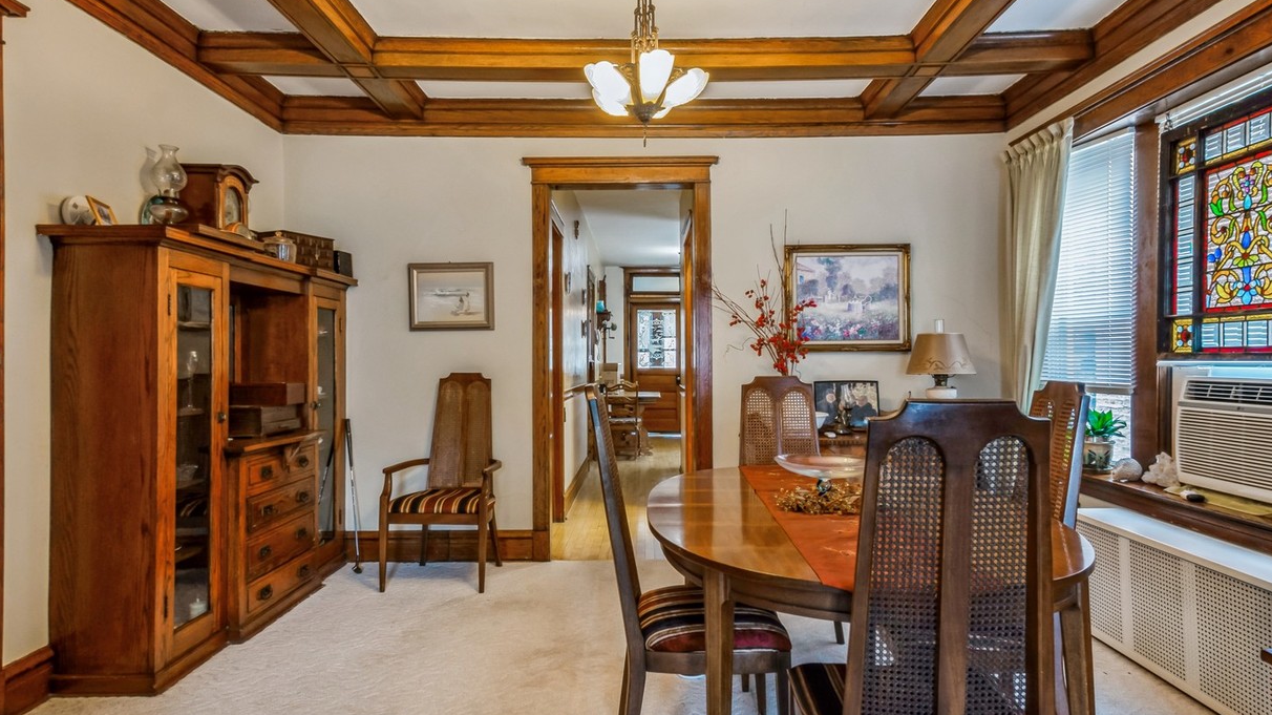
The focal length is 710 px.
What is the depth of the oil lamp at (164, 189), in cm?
272.0
